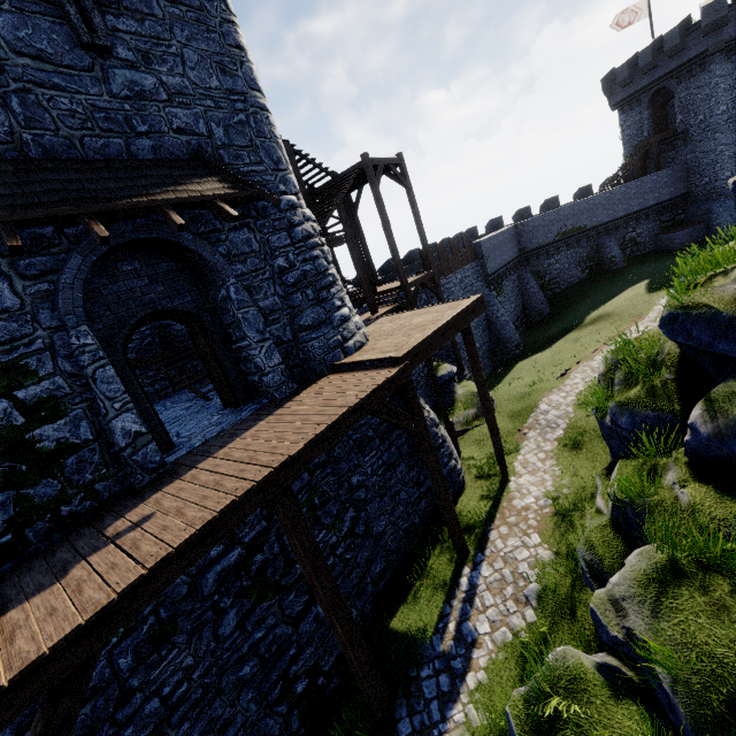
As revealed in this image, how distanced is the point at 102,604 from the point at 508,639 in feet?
24.9

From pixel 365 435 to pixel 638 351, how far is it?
7.67m

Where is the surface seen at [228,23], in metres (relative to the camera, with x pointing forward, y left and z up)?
(8.95, 3.40, 8.37)

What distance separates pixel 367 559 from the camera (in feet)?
31.8

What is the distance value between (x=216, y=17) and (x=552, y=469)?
15.4 meters

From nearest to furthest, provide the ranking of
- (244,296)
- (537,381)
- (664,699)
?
(664,699), (244,296), (537,381)

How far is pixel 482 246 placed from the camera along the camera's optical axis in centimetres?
2688

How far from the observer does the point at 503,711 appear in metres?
6.66

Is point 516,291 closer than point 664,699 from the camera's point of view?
No

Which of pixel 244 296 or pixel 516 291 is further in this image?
pixel 516 291

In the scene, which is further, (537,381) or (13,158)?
(537,381)

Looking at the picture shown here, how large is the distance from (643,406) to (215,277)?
384 inches

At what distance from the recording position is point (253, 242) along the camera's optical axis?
8.98 meters

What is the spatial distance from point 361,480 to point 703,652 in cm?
717

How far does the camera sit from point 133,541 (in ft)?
16.1

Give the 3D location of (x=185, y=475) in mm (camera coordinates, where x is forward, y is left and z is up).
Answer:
(6461, 3200, -1888)

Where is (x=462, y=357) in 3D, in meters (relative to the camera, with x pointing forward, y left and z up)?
(24.25, -6.25, 0.72)

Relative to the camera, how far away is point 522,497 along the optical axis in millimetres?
11047

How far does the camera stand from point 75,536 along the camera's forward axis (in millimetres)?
5668

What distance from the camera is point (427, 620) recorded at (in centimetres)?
875

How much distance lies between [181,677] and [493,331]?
26059 millimetres

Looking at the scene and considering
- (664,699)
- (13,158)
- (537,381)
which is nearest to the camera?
(664,699)

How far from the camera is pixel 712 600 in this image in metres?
4.58
